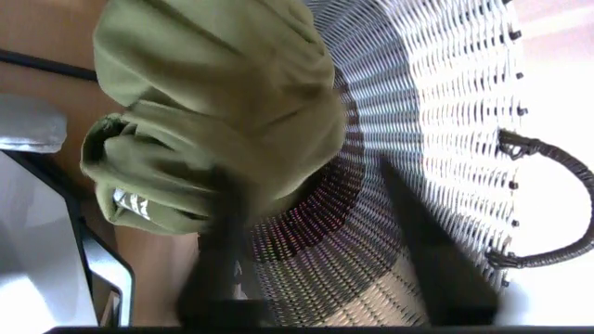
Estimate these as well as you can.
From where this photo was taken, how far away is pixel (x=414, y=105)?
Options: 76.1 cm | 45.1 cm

45.1 cm

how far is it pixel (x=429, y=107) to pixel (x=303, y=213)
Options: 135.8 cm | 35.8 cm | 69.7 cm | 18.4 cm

35.8 cm

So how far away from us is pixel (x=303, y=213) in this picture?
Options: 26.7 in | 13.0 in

26.7 in

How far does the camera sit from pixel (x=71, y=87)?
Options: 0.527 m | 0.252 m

0.527 m

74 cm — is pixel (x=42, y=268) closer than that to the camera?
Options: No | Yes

Yes

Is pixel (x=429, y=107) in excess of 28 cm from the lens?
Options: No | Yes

Yes

